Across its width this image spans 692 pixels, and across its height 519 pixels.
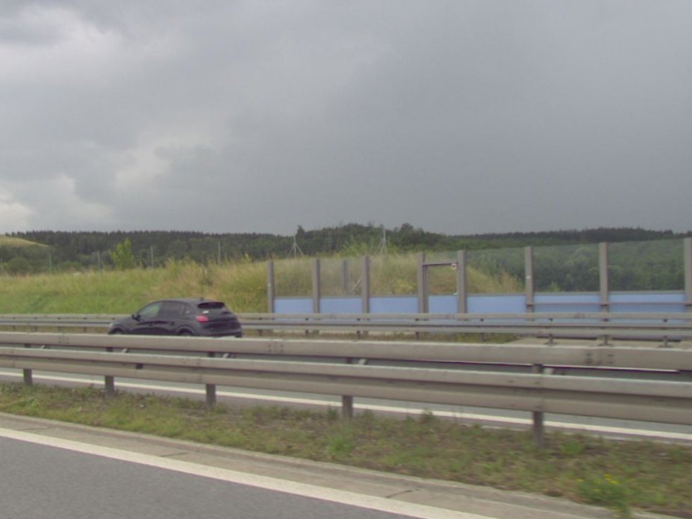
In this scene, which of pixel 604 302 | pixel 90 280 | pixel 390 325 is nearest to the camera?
pixel 604 302

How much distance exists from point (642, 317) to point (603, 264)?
6.99ft

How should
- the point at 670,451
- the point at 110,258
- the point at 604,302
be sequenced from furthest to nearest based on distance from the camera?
the point at 110,258, the point at 604,302, the point at 670,451

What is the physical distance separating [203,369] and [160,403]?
4.62 ft

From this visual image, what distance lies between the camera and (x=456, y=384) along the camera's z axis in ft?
23.0

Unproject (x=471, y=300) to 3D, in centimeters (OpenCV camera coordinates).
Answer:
(363, 122, 2316)

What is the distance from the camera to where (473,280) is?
27.1 metres

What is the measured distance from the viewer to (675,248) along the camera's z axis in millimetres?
20281

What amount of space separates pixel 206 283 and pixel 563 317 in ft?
56.6

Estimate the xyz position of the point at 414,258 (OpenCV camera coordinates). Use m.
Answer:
(2.45, -0.02, 28.64)

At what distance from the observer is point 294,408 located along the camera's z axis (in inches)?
368

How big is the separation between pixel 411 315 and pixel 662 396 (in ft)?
59.7

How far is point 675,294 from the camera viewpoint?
2035 centimetres

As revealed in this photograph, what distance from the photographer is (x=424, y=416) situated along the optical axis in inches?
329

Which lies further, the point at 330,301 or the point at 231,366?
the point at 330,301

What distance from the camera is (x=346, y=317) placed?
25521 mm

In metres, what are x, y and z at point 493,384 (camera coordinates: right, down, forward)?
(1.24, 1.06, 6.71)

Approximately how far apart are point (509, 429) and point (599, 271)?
47.9 ft

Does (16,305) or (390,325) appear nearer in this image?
(390,325)

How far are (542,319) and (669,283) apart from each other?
308cm

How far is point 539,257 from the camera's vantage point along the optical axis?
22044 mm

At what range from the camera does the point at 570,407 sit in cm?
639

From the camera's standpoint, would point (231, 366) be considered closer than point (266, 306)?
Yes
